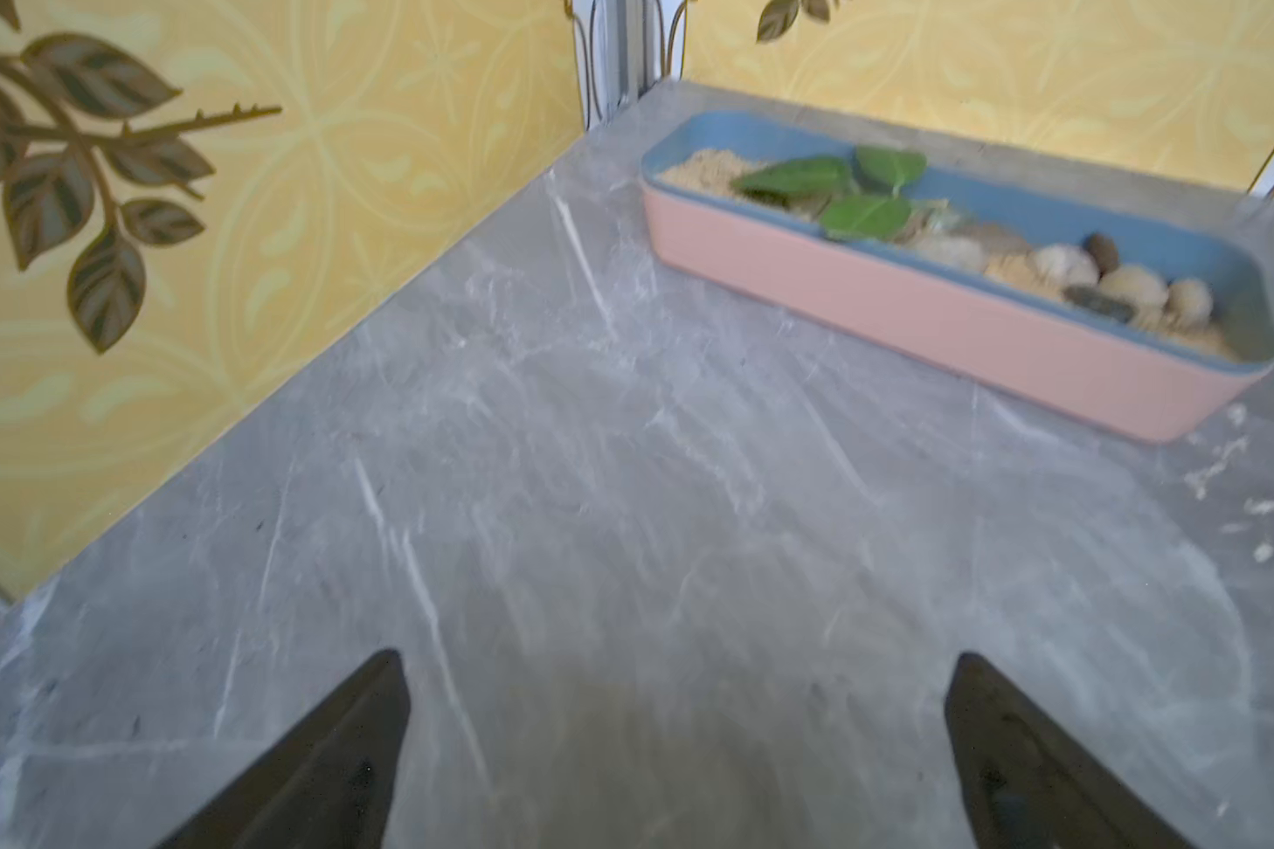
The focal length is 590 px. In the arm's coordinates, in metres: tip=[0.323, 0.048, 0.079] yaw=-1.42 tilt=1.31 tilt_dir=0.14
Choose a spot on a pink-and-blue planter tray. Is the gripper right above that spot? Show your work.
Pink-and-blue planter tray: at (914, 327)
Spot straight below the gripper: (662, 815)
Offset right in the image ≈ 0.108 m
Offset up in the image ≈ 0.159 m
Image right, in the arm's axes = (cos(yaw), sin(yaw)) = (cos(-1.42), sin(-1.42)) = (0.150, -0.989)
Image up, in the arm's axes = (-sin(yaw), cos(yaw)) = (0.989, 0.150)
Move = offset right × image right + offset up × image up = 0.108 × (0.150, -0.989) + 0.159 × (0.989, 0.150) = (0.173, -0.083) m
Goal = tip + move = (0.323, 0.048) + (0.173, -0.083) = (0.496, -0.035) m
Length of the move = √(0.173² + (-0.083)²) = 0.192 m
Lined up (within 0.02 m)? 0.192 ≥ 0.02, so no
